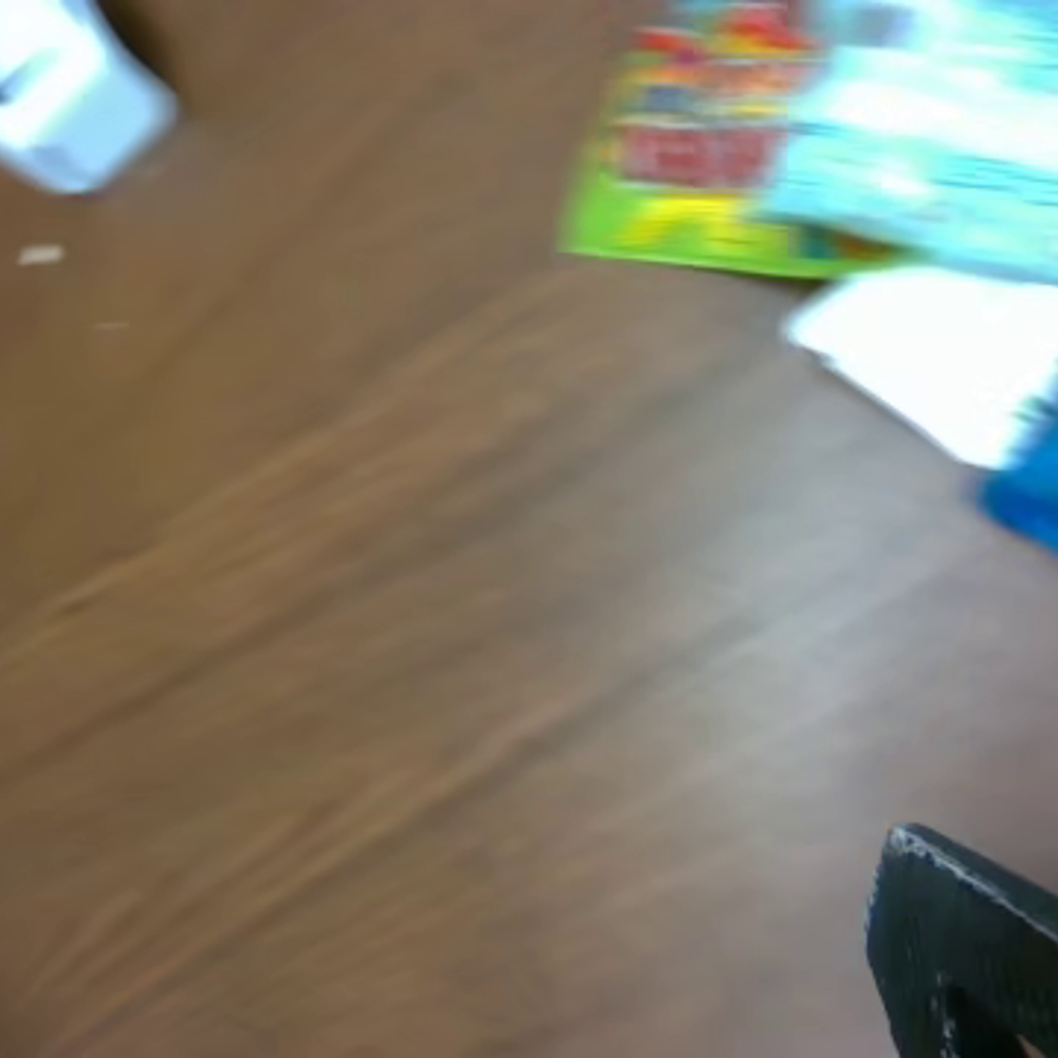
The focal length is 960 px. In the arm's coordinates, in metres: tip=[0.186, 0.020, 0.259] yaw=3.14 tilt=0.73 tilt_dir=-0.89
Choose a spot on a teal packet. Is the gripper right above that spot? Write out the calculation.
Teal packet: pixel (1030, 133)
Where the gripper would land: (791, 704)
Gap right in the image ≈ 0.076 m
Gap up in the image ≈ 0.160 m
Image right, in the arm's axes = (cos(yaw), sin(yaw)) = (cos(3.14), sin(3.14)) = (-1.000, 0.002)
Image up, in the arm's axes = (-sin(yaw), cos(yaw)) = (-0.002, -1.000)
Move = gap right · image right + gap up · image up = 0.076 · (-1.000, 0.002) + 0.160 · (-0.002, -1.000) = (-0.076, -0.160) m
Target = tip + move = (0.186, 0.020) + (-0.076, -0.160) = (0.110, -0.140) m
Length of the move = √((-0.076)² + (-0.160)²) = 0.177 m
Lined up (within 0.02 m)? 0.177 ≥ 0.02, so no
